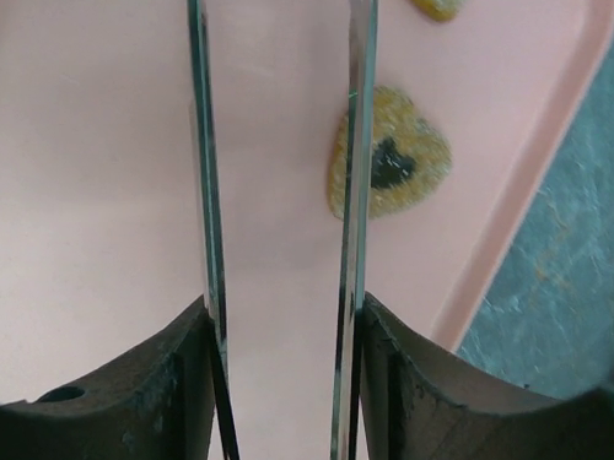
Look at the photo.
What's the camera's distance to the point at x=421, y=53 in millimeters?
Answer: About 188 mm.
distance camera the point at x=112, y=119
Give it in millimeters.
Answer: Looks like 160 mm.
Can you estimate how far the point at x=294, y=248 is from the heart cookie seen at x=391, y=166 in millimeters?
Answer: Looks like 50 mm.
Quick one: the heart cookie seen at x=391, y=166 nearer the lens than the point at x=102, y=42? Yes or no?
Answer: no
What's the extra depth of the point at x=318, y=437 beyond the point at x=280, y=27 in millimeters?
Answer: I'd say 63 mm.
